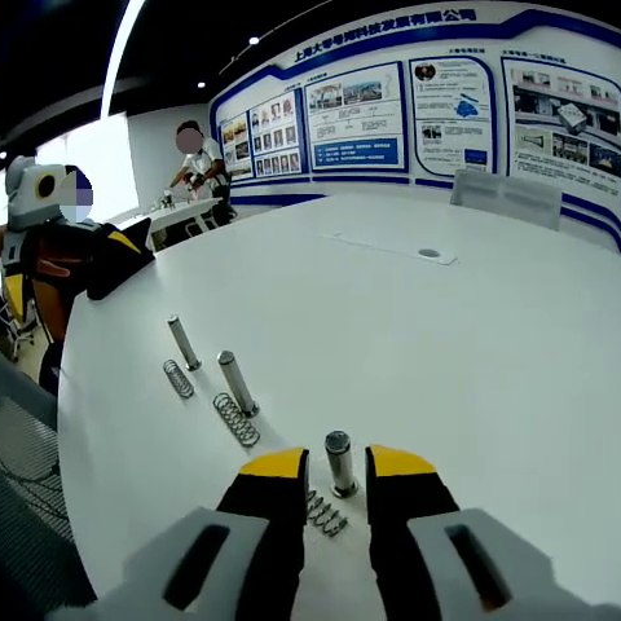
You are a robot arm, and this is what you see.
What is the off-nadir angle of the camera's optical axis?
60°
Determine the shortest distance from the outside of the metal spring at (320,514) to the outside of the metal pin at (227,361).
0.08 metres
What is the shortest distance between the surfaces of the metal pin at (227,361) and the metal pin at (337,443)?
0.08 metres
